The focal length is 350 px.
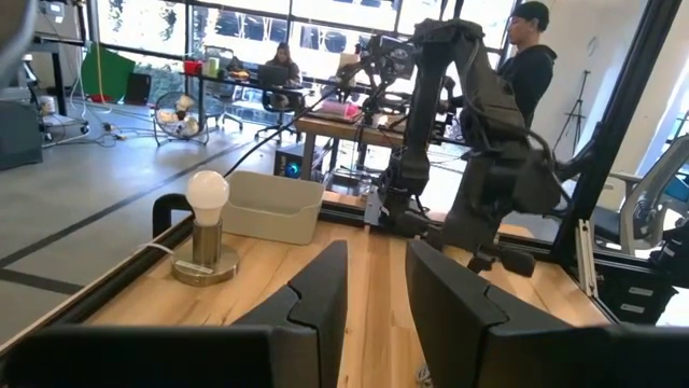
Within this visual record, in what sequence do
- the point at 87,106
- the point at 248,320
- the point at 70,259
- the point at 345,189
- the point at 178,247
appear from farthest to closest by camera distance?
the point at 87,106 → the point at 345,189 → the point at 70,259 → the point at 178,247 → the point at 248,320

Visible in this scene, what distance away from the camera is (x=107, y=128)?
12.681ft

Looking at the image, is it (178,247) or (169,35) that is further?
(169,35)

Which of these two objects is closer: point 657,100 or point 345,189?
point 345,189

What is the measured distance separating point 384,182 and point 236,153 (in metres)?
3.69

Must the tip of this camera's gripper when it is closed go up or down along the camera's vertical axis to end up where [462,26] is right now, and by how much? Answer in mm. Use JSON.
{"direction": "up", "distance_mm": 284}

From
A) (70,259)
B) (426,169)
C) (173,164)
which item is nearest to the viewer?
(426,169)

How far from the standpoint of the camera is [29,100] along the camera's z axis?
117.25 inches

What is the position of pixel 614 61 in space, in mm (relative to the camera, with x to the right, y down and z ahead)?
(3146, -1590, 4059)

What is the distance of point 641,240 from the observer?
73.83 inches

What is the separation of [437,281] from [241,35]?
193.59 inches

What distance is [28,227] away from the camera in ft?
6.71

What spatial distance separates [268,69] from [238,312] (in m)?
3.46

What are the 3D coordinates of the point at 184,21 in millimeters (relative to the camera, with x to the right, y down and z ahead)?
(-2034, -2207, 4335)

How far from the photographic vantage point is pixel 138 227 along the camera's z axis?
2.24 meters

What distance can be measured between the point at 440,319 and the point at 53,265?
2.29m

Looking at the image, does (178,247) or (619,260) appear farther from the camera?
(619,260)

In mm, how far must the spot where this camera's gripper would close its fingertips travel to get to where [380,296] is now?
444

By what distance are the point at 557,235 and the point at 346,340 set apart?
54.0cm

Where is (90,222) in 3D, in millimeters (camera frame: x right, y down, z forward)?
(-1635, 162, 2206)

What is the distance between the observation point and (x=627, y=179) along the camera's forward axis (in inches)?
81.75

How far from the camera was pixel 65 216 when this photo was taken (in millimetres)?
2227

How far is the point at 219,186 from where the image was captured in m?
0.48

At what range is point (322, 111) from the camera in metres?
2.31

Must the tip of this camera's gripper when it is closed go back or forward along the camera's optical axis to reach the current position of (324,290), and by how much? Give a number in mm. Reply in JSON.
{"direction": "back", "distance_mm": 38}

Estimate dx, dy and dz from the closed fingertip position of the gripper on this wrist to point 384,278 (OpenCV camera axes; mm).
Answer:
(53, 116, 472)

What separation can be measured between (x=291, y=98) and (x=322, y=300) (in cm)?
366.1
